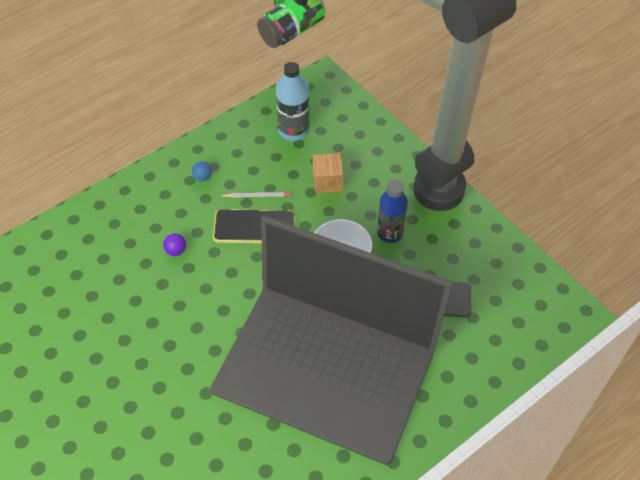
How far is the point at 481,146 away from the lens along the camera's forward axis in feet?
9.756

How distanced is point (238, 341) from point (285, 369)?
98 millimetres

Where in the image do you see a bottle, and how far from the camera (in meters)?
[292,103], 1.694 meters

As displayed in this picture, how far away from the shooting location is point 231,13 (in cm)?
334.3

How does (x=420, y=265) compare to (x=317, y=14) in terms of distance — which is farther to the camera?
(x=317, y=14)

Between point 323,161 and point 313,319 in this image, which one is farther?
point 323,161

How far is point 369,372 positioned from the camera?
1.480m

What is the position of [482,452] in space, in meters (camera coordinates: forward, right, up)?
(1.356, 0.252, -0.329)

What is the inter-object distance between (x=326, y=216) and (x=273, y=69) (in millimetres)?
1614

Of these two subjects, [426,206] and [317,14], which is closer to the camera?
[426,206]

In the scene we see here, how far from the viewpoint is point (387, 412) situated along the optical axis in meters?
1.441

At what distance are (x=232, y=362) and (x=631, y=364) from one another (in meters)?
1.471

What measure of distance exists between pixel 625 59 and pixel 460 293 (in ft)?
6.563

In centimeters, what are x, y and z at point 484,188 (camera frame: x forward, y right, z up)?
(287.3, 54.0, 16.9)

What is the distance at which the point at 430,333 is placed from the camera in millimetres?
1463

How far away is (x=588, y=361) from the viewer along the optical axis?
4.631 feet

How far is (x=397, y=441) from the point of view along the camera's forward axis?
141.3 cm

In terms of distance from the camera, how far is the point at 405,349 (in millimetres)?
1506
